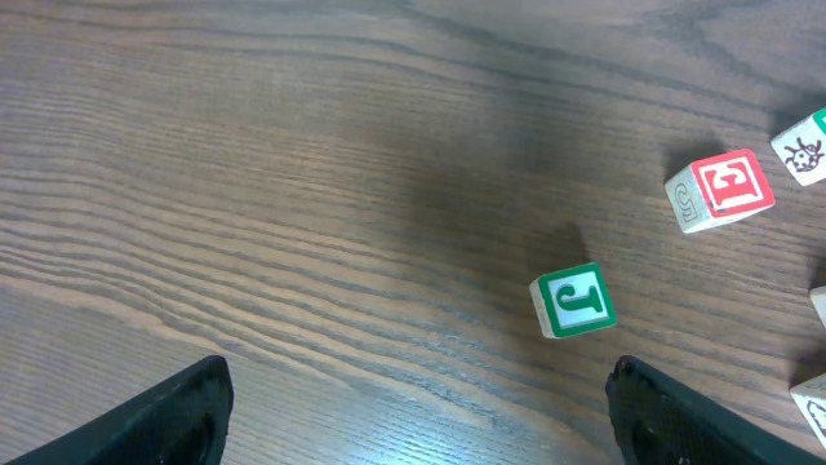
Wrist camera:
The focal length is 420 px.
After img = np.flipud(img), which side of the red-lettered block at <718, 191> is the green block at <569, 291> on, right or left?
left
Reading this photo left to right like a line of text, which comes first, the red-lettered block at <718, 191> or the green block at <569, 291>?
the green block
